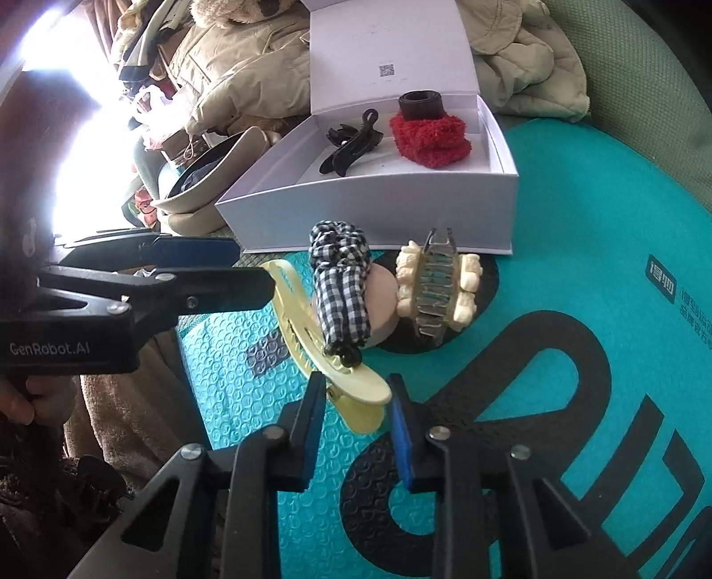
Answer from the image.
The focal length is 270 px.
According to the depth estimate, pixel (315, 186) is sixteen centimetres from the camera.
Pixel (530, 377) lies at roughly twelve centimetres from the camera.
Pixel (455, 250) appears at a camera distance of thirteen centimetres.
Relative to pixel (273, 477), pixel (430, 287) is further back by six centimetres.
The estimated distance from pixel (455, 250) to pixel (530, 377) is eight centimetres.
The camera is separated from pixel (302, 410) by nine centimetres.
